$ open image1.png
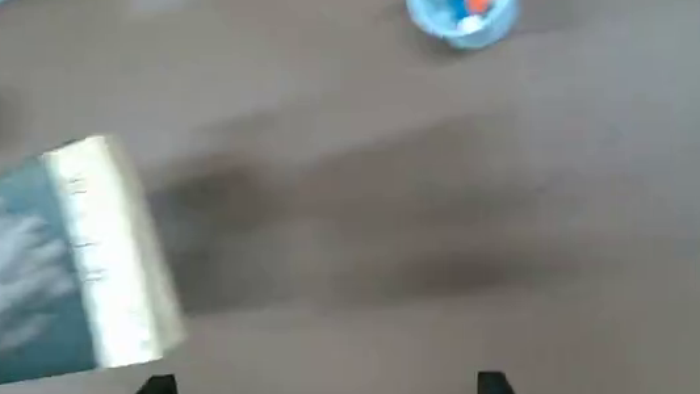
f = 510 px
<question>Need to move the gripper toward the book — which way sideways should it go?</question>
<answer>left</answer>
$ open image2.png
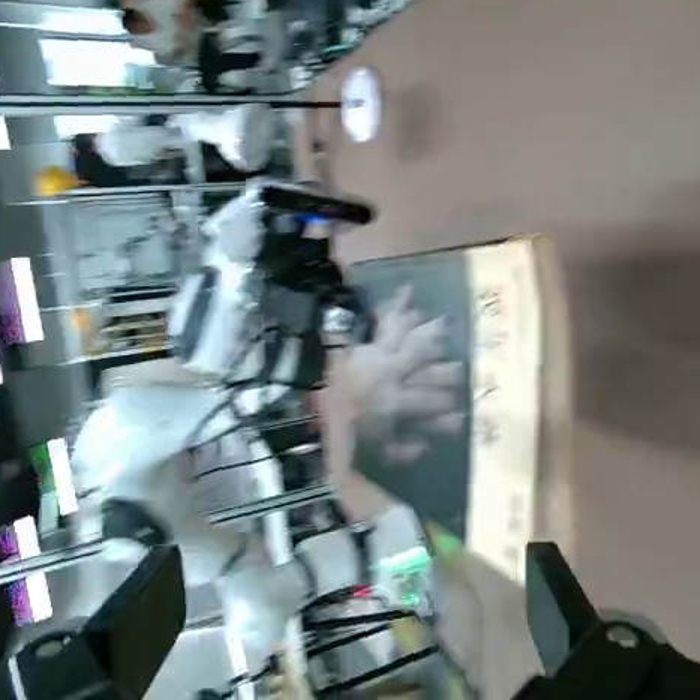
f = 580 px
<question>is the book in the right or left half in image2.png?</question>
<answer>right</answer>
